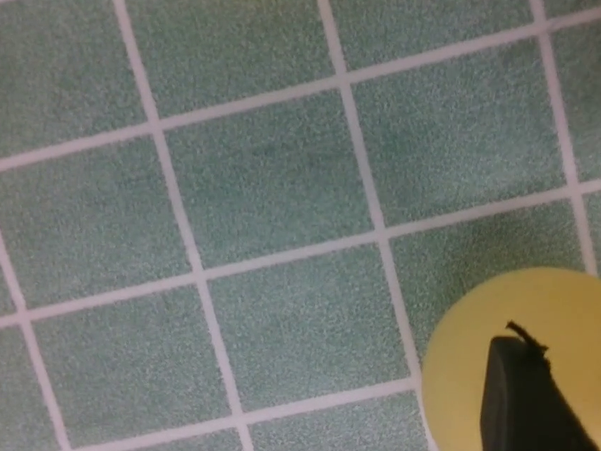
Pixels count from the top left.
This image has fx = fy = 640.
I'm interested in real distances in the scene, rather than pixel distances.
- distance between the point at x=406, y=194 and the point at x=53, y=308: 10 centimetres
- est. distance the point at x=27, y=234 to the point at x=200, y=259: 5 centimetres
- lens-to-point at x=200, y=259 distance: 17 centimetres
